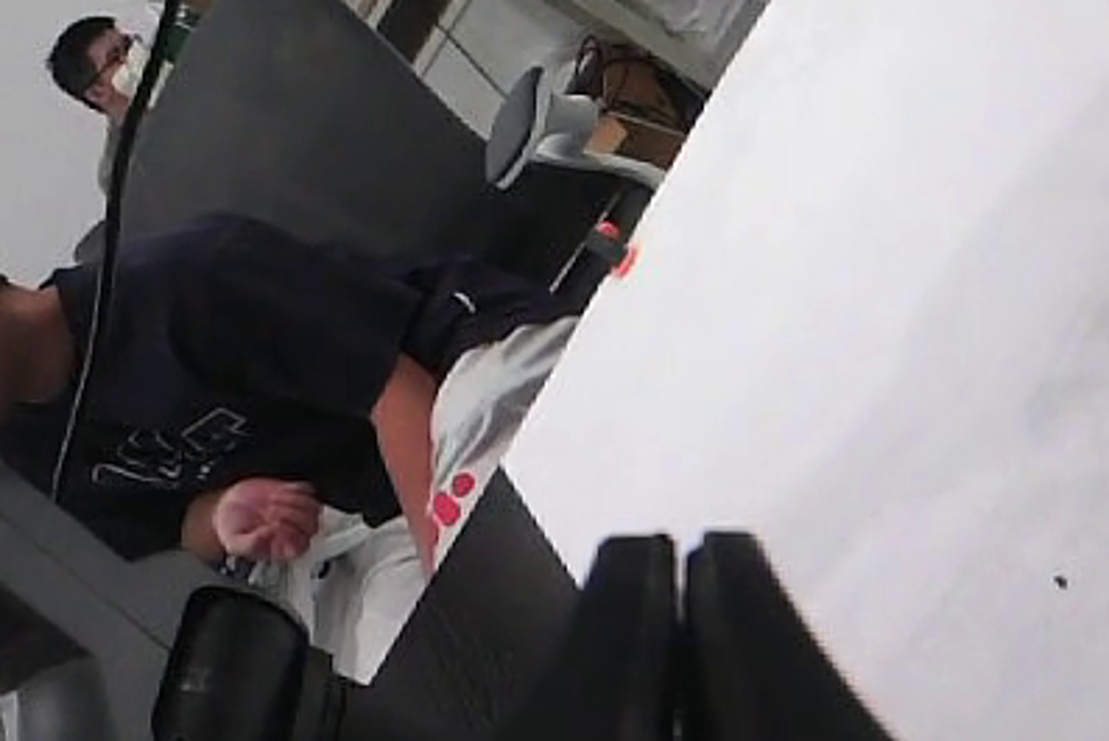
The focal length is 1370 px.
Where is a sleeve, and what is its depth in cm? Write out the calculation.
Position in the image: (283, 317)
Opposite edges: (173, 284), (397, 354)
Span in pixels = sqrt((397 - 173)^2 + (354 - 284)^2) = 235 px
Real span: about 22.8 cm
Depth = focal length * real span / span in pixels = 1370 * 22.8 / 235 = 132.9 cm
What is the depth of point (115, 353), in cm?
132.1
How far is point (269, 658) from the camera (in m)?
0.45
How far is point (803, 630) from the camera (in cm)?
9.8
